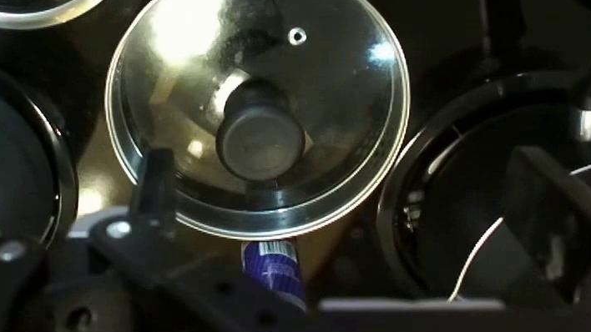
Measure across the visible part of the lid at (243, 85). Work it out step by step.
Actual size ≈ 20.4 cm
Edges: (147, 5), (370, 191)
Size in pixels = √((370 - 147)² + (191 - 5)²) = 290 px
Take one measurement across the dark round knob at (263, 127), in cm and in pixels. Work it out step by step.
Actual size ≈ 4.9 cm
Edges: (217, 153), (290, 114)
Size in pixels = √((290 - 217)² + (153 - 114)²) = 83 px
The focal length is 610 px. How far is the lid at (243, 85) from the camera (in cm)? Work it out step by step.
Distance = focal length · actual size / size in pixels = 610 · 20.4 / 290 = 42.9 cm
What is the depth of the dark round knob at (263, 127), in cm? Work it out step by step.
Distance = focal length · actual size / size in pixels = 610 · 4.9 / 83 = 36.0 cm
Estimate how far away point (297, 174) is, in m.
0.465
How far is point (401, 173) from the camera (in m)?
0.461
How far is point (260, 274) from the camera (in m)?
0.438
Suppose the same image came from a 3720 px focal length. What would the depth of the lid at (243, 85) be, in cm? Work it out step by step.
Distance = focal length · actual size / size in pixels = 3720 · 20.4 / 290 = 261.7 cm
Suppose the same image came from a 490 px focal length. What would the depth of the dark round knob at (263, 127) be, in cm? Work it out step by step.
Distance = focal length · actual size / size in pixels = 490 · 4.9 / 83 = 28.9 cm
